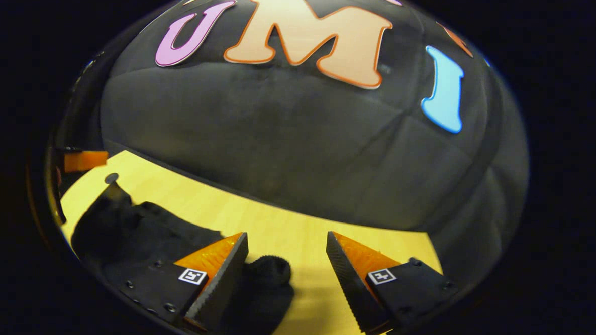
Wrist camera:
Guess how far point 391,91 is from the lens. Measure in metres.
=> 0.310
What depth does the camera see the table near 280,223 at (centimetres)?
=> 31.2
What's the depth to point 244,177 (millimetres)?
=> 407
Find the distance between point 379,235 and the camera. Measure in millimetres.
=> 353
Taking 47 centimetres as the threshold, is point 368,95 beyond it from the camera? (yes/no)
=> no
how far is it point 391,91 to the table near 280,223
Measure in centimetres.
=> 42.3
